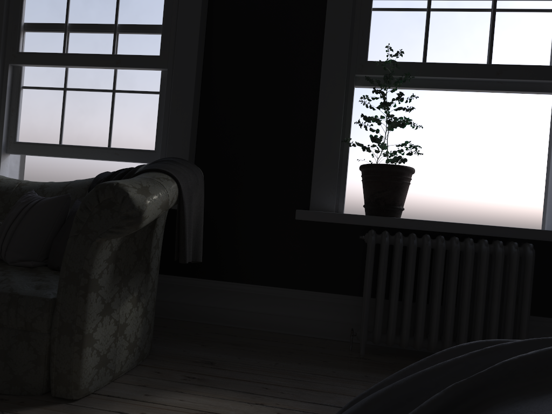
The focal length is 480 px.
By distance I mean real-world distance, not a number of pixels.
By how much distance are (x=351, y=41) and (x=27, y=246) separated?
2.50 meters

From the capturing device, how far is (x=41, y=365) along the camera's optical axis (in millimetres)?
2053

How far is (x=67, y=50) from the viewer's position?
3.80 metres

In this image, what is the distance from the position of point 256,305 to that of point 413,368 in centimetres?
262

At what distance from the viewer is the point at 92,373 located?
2.09 metres

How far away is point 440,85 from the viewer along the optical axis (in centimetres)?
333

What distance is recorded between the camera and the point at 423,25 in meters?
3.33

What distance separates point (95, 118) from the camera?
150 inches

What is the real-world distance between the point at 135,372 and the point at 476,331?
203cm

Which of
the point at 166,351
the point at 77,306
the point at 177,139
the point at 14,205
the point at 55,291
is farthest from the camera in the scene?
the point at 177,139

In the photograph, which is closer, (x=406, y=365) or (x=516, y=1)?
(x=406, y=365)

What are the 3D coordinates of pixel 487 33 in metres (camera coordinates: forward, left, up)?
(3.25, -1.44, 1.25)

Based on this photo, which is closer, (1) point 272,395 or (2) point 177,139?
(1) point 272,395

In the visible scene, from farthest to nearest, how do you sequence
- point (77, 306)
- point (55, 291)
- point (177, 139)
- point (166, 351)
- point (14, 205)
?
1. point (177, 139)
2. point (14, 205)
3. point (166, 351)
4. point (55, 291)
5. point (77, 306)

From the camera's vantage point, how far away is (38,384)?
205 cm

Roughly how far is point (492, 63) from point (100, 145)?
296 centimetres

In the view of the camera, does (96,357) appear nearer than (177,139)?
Yes

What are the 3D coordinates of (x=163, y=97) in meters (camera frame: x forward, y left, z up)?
(3.69, 0.87, 0.92)

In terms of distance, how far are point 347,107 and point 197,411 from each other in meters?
2.26

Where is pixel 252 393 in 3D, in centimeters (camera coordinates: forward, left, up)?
(229, 11, -85)

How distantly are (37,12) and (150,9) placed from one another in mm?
971

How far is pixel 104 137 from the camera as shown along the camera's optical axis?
3.80 meters

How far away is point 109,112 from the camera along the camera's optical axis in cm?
379
